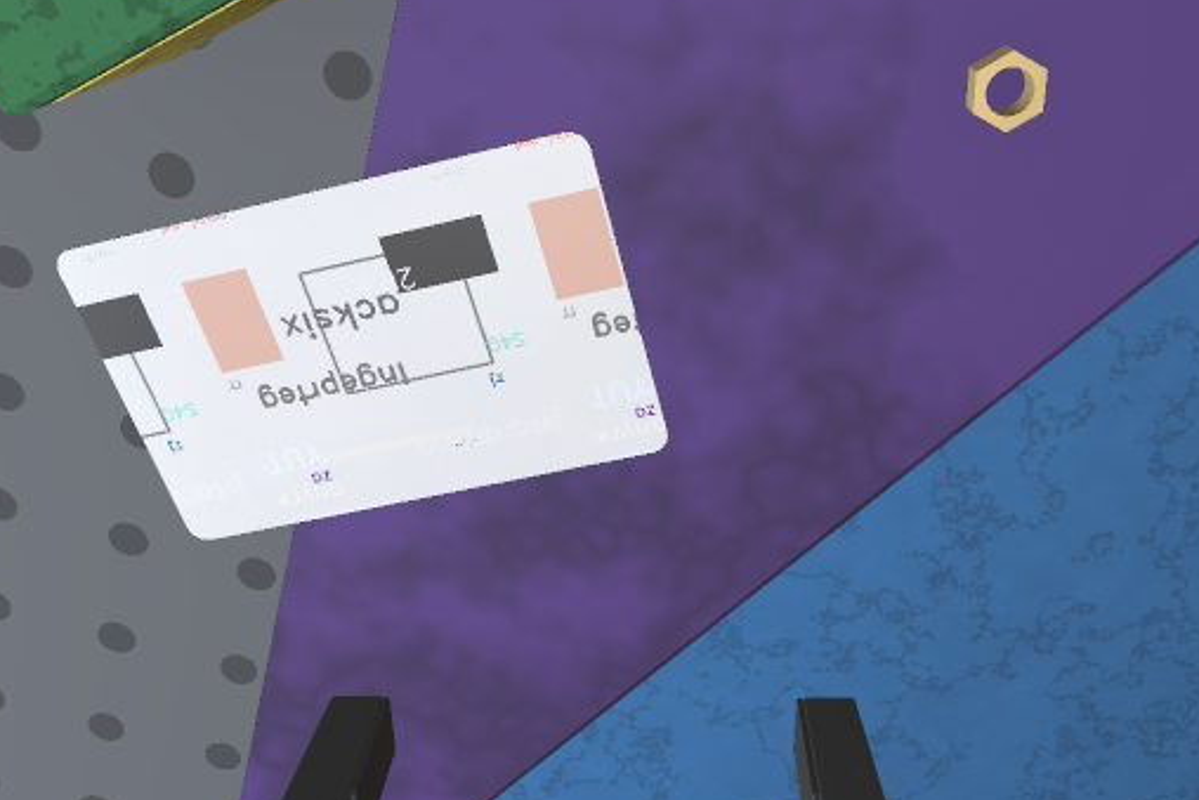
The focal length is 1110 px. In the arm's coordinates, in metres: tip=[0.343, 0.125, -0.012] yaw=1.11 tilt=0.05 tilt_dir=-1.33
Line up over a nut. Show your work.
Nut: pixel (1023, 105)
Where the gripper would land: (611, 592)
Gap right in the picture ≈ 0.060 m
Gap up in the picture ≈ 0.087 m
Picture right, in the arm's axes = (cos(yaw), sin(yaw)) = (cos(1.11), sin(1.11)) = (0.445, 0.896)
Picture up, in the arm's axes = (-sin(yaw), cos(yaw)) = (-0.896, 0.445)
Move = gap right · picture right + gap up · picture up = 0.060 · (0.445, 0.896) + 0.087 · (-0.896, 0.445) = (-0.051, 0.092) m
Goal = tip + move = (0.343, 0.125) + (-0.051, 0.092) = (0.292, 0.217) m
Length of the move = √((-0.051)² + 0.092²) = 0.105 m
Lined up before the move (within 0.02 m)? 0.105 ≥ 0.02, so no
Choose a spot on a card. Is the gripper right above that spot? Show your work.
Card: pixel (376, 338)
Where the gripper would land: (611, 592)
Gap right in the picture ≈ -0.037 m
Gap up in the picture ≈ 0.049 m
Picture right, in the arm's axes = (cos(yaw), sin(yaw)) = (cos(1.11), sin(1.11)) = (0.445, 0.896)
Picture up, in the arm's axes = (-sin(yaw), cos(yaw)) = (-0.896, 0.445)
Move = gap right · picture right + gap up · picture up = -0.037 · (0.445, 0.896) + 0.049 · (-0.896, 0.445) = (-0.060, -0.011) m
Goal = tip + move = (0.343, 0.125) + (-0.060, -0.011) = (0.283, 0.114) m
Length of the move = √((-0.060)² + (-0.011)²) = 0.061 m
Lined up (within 0.02 m)? 0.061 ≥ 0.02, so no
